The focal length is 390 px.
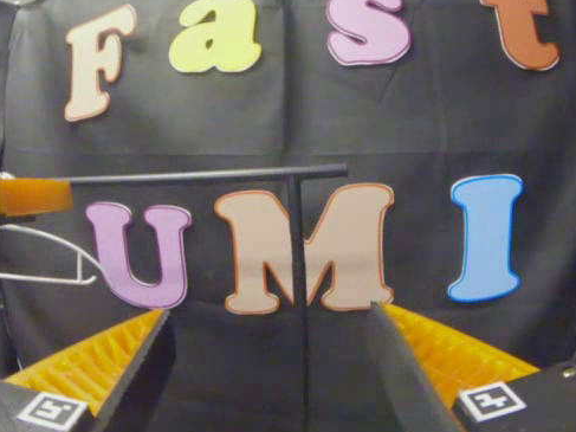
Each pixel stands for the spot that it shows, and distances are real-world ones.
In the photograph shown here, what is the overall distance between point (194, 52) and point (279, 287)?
649 millimetres

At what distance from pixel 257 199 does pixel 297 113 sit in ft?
0.743

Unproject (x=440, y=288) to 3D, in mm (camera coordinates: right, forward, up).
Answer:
(326, 761, -185)

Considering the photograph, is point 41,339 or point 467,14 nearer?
point 467,14

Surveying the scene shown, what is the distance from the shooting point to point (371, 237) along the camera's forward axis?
2.504 ft

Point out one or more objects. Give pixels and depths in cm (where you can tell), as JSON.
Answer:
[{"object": "white hanger", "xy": [39, 253]}, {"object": "rail", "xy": [204, 175], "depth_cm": 46.8}]

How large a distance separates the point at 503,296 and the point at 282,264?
1.657ft

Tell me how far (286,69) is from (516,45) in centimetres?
56.8

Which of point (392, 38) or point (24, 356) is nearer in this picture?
point (392, 38)

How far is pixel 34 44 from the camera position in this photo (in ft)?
2.910

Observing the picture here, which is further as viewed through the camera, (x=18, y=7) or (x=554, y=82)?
(x=18, y=7)

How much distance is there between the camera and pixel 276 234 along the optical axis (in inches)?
30.97

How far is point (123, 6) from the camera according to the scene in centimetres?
83.8

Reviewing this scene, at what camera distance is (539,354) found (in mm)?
738

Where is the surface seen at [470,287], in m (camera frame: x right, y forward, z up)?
(0.394, 0.752, -0.188)

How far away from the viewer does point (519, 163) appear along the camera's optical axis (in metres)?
0.719

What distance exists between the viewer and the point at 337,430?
0.815 meters

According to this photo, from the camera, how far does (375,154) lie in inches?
30.05
